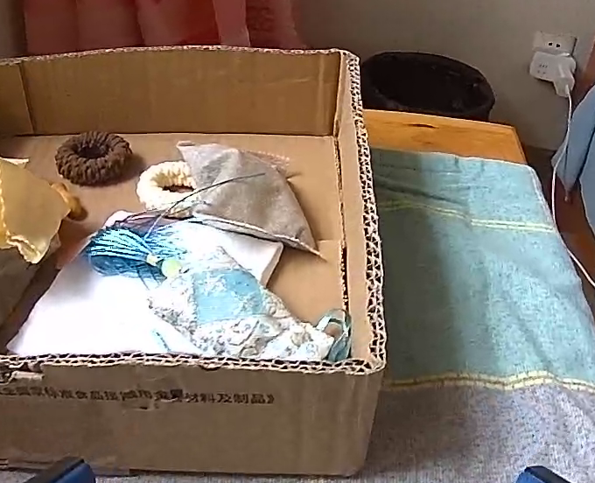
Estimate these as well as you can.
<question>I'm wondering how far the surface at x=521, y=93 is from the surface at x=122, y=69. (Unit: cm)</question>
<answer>108.3</answer>
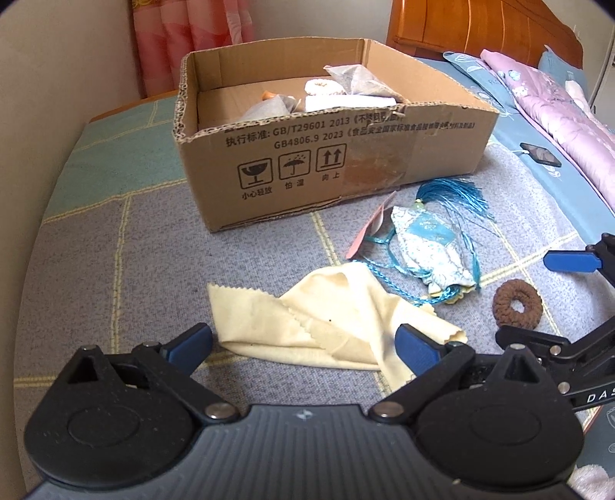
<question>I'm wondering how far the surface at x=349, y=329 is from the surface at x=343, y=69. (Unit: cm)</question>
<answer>28.7</answer>
